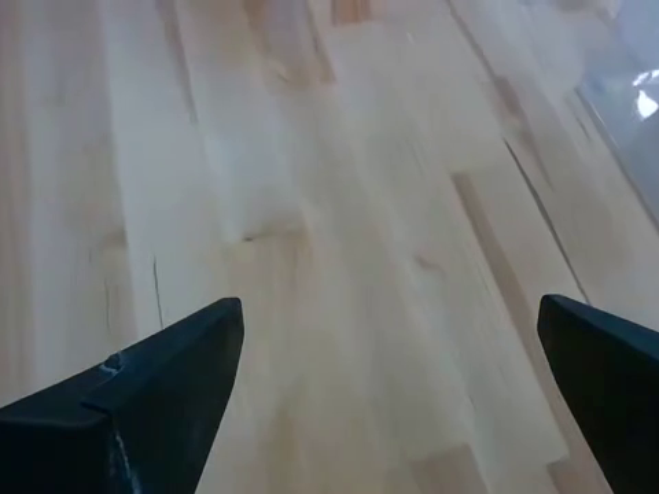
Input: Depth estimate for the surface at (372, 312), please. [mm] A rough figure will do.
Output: 222 millimeters
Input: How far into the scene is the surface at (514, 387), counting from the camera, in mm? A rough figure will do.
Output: 210 millimeters
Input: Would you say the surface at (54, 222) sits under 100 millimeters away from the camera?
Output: no
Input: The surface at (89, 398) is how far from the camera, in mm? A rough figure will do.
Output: 63 millimeters
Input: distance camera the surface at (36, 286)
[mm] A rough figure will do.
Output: 220 millimeters
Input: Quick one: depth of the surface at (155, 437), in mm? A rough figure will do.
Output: 71 millimeters
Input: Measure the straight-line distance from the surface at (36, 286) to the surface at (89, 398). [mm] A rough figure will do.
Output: 189 millimeters
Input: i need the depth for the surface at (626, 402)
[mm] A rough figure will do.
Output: 76 millimeters
